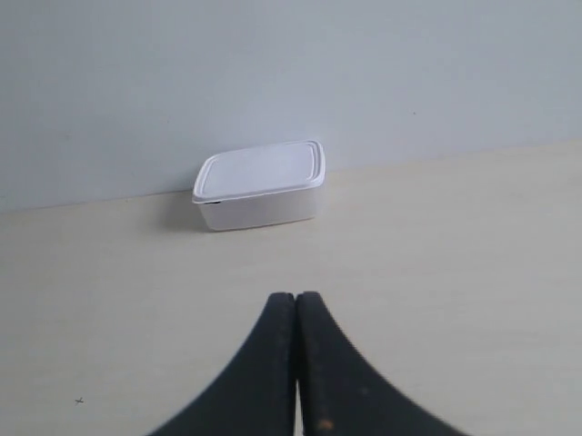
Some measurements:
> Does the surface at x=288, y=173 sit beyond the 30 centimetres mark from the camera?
yep
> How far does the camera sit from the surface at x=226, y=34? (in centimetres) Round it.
61
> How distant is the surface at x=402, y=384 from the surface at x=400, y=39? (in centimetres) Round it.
44
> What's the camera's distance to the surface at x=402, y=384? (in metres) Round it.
0.41
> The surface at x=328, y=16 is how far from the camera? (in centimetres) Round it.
59
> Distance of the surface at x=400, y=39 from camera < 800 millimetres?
yep
